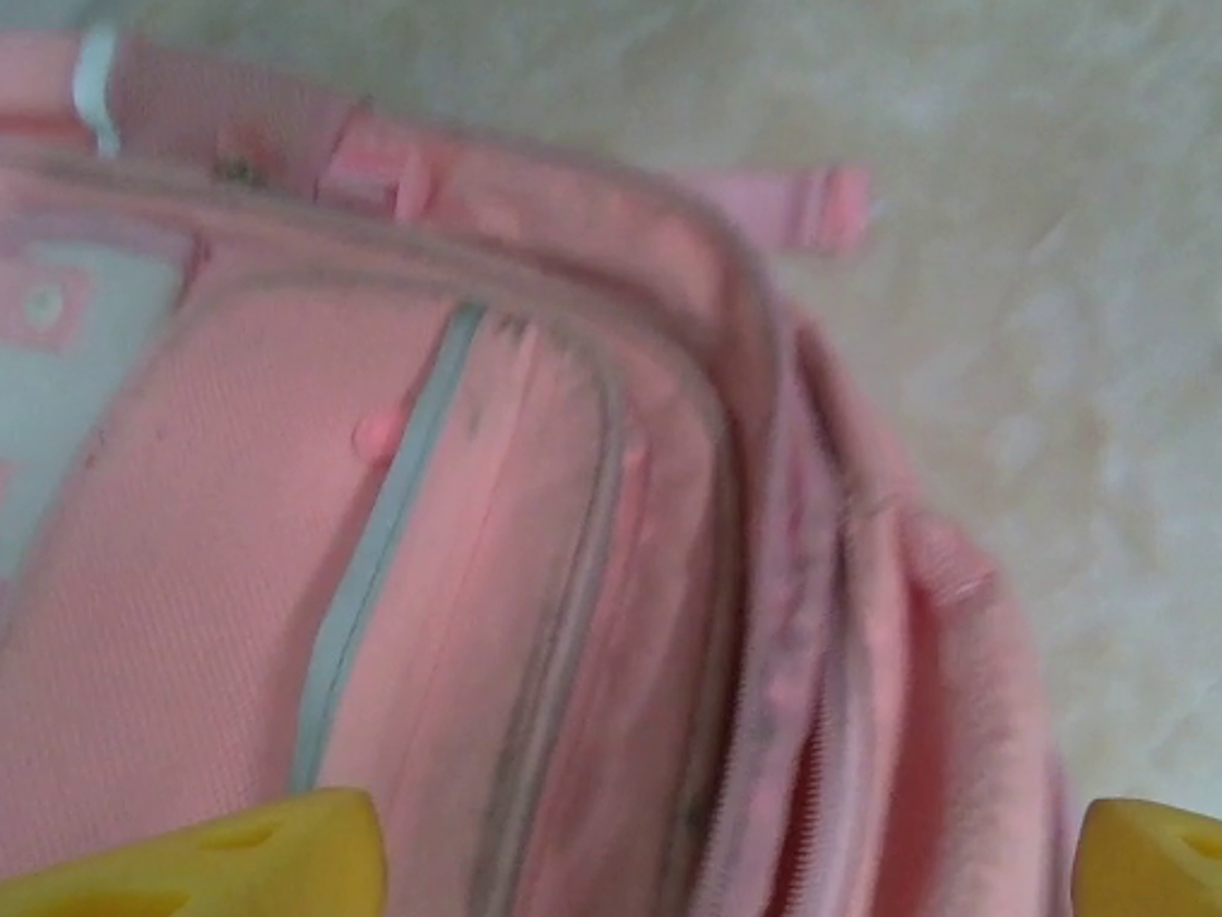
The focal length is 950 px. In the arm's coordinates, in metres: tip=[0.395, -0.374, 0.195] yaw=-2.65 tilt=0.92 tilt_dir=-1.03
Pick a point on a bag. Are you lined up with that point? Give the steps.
Bag: pixel (417, 465)
Going straight down, the gripper lands at: (756, 900)
Offset right in the picture ≈ -0.078 m
Offset up in the picture ≈ 0.094 m
Picture right, in the arm's axes = (cos(yaw), sin(yaw)) = (cos(-2.65), sin(-2.65)) = (-0.882, -0.472)
Picture up, in the arm's axes = (-sin(yaw), cos(yaw)) = (0.472, -0.882)
Move = offset right · picture right + offset up · picture up = -0.078 · (-0.882, -0.472) + 0.094 · (0.472, -0.882) = (0.113, -0.046) m
Target = tip + move = (0.395, -0.374) + (0.113, -0.046) = (0.508, -0.420) m
Distance to move = √(0.113² + (-0.046)²) = 0.122 m
Lined up (within 0.02 m)? 0.122 ≥ 0.02, so no
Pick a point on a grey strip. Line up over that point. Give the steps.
Grey strip: pixel (359, 588)
Going straight down, the gripper lands at: (756, 900)
Offset right in the picture ≈ -0.088 m
Offset up in the picture ≈ 0.065 m
Picture right, in the arm's axes = (cos(yaw), sin(yaw)) = (cos(-2.65), sin(-2.65)) = (-0.882, -0.472)
Picture up, in the arm's axes = (-sin(yaw), cos(yaw)) = (0.472, -0.882)
Move = offset right · picture right + offset up · picture up = -0.088 · (-0.882, -0.472) + 0.065 · (0.472, -0.882) = (0.108, -0.016) m
Target = tip + move = (0.395, -0.374) + (0.108, -0.016) = (0.503, -0.390) m
Distance to move = √(0.108² + (-0.016)²) = 0.109 m
Already lined up (within 0.02 m)? 0.109 ≥ 0.02, so no
